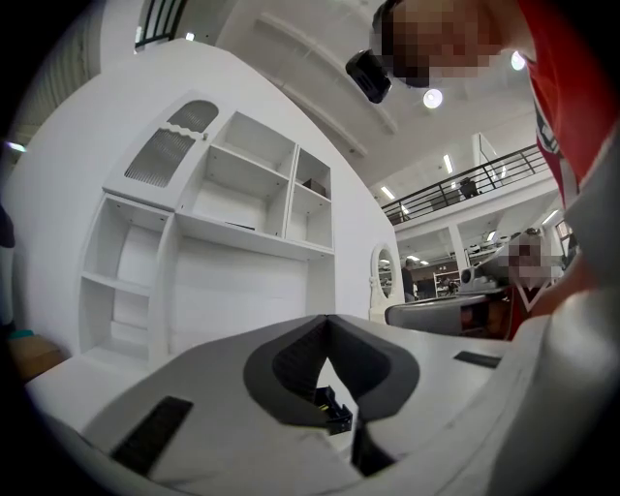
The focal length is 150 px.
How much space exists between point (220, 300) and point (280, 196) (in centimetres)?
57.2

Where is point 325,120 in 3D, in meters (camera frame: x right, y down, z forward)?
(0.391, -3.702, 3.447)

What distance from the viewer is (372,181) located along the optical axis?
436.9cm

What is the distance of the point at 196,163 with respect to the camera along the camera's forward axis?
1.300 ft

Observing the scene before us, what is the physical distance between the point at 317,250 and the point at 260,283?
0.333 meters

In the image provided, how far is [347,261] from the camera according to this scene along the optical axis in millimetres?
1162

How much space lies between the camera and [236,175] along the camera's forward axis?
619 mm

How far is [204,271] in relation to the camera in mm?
559

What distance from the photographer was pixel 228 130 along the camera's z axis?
60.4cm

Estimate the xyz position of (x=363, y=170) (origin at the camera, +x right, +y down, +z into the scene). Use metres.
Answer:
(1.710, -2.572, 4.409)

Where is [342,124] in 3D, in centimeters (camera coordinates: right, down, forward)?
(89.7, -370.7, 357.3)

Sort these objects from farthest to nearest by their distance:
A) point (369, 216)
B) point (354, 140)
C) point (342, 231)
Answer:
point (354, 140)
point (369, 216)
point (342, 231)

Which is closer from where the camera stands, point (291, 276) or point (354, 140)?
point (291, 276)

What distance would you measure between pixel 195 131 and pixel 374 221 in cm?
181.3

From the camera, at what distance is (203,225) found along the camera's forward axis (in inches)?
17.25

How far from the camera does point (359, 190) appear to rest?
5.515 feet

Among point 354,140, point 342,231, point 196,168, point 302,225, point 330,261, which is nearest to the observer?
point 196,168

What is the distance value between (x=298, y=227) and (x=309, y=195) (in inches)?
9.19

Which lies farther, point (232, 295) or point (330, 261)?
point (330, 261)

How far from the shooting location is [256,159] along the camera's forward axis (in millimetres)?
820

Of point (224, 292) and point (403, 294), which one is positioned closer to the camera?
point (224, 292)

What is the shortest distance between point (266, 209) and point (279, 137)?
0.433m

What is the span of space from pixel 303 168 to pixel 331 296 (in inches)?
32.41
